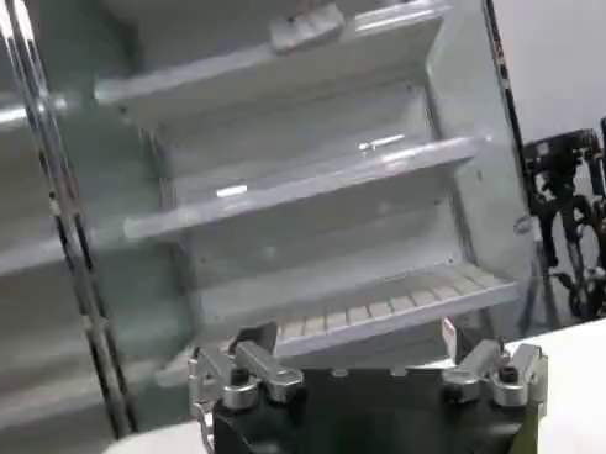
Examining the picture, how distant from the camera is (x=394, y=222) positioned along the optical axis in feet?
4.308

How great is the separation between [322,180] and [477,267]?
22.11 inches

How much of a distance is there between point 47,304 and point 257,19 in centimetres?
114.8

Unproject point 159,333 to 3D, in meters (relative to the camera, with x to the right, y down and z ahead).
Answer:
(-0.372, 0.280, 1.095)

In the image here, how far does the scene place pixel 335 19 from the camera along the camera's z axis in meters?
0.953

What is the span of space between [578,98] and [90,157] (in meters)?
1.631

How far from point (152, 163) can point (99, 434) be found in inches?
35.78

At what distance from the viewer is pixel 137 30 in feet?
4.389

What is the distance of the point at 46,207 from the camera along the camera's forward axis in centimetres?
139.9

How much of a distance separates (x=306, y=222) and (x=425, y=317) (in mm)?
527

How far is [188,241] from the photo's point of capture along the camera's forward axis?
1354 mm

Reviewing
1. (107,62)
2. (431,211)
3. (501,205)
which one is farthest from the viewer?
(431,211)

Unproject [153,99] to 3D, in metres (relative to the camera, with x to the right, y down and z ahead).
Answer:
(-0.369, -0.318, 1.049)

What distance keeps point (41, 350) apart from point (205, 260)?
613 mm

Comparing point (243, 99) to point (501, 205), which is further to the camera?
point (243, 99)

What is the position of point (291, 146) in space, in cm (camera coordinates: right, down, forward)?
(-3.4, -26.4, 134.6)

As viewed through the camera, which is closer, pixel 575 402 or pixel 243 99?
pixel 575 402

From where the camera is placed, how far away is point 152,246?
1.200 meters

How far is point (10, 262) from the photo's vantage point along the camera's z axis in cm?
96.1

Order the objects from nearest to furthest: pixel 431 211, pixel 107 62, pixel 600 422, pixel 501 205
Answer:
pixel 600 422 → pixel 501 205 → pixel 107 62 → pixel 431 211

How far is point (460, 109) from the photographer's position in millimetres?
1067

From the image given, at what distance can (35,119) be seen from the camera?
866 mm
